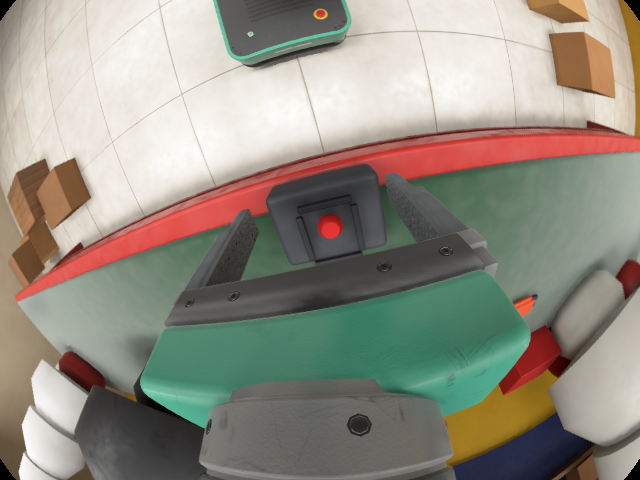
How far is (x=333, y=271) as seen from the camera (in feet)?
0.240

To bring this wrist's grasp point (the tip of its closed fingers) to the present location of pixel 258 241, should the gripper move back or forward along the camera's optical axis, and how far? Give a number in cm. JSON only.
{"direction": "forward", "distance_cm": 15.3}

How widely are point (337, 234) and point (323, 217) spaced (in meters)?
0.024

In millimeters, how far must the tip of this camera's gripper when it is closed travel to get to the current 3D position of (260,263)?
208

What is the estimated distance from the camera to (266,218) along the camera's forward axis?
1.048ft

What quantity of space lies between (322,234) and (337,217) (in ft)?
0.082

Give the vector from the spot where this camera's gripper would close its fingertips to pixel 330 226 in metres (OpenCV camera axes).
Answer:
(0.012, 0.014, 0.070)

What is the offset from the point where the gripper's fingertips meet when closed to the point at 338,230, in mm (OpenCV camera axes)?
(21, 18, 72)

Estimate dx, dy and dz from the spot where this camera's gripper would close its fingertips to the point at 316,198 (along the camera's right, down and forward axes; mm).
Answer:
(-3, -16, 67)

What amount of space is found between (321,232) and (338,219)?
2.4 centimetres

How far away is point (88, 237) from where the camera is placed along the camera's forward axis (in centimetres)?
128.7

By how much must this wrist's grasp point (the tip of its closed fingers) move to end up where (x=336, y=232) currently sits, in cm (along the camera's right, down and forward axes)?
(1.9, 2.0, 7.4)

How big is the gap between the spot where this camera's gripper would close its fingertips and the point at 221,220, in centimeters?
20.6

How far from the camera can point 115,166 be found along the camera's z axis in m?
1.026

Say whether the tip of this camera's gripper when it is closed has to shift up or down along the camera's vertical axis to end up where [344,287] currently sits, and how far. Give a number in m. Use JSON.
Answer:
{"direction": "down", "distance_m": 0.042}

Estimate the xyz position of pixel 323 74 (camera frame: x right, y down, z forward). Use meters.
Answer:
(0.016, -0.750, 0.875)

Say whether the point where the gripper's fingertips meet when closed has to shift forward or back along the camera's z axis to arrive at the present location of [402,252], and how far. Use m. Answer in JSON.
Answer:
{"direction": "back", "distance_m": 0.112}

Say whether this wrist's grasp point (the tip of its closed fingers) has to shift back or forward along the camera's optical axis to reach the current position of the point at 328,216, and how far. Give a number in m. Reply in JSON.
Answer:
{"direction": "forward", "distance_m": 0.071}

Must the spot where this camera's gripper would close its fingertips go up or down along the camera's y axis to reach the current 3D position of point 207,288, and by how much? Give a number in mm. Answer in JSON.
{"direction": "down", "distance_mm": 47}

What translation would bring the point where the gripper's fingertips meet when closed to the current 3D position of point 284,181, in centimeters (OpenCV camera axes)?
(-4.6, -4.9, 11.7)
